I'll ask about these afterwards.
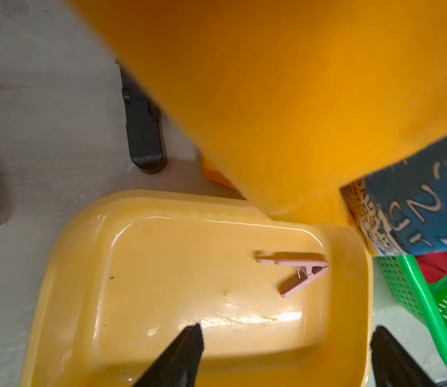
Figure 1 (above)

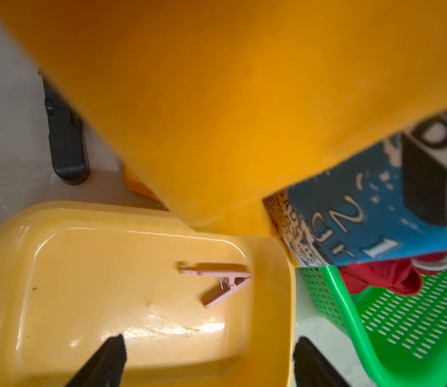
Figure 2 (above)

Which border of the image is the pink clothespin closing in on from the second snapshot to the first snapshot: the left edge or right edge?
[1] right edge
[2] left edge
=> [1]
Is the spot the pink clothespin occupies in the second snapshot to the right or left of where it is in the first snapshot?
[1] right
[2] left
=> [2]
